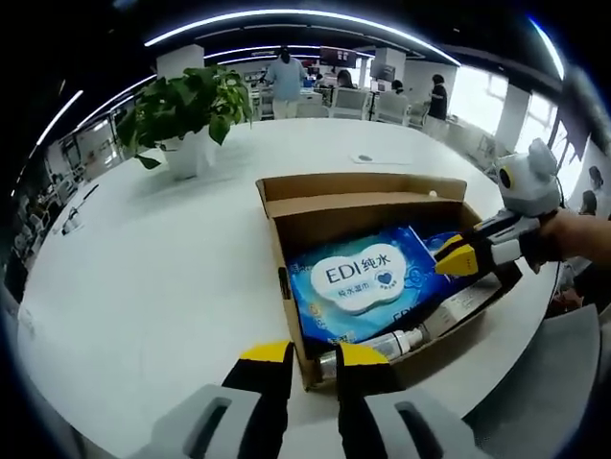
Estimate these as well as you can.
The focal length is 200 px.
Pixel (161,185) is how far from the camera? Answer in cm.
about 45.1 centimeters
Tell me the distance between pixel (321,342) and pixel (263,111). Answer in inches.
about 122.3 inches
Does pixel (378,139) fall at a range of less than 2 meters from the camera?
yes
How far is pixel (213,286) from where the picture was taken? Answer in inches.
about 9.4 inches
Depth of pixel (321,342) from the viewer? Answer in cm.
about 16.2 centimeters
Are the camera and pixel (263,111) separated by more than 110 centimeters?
yes
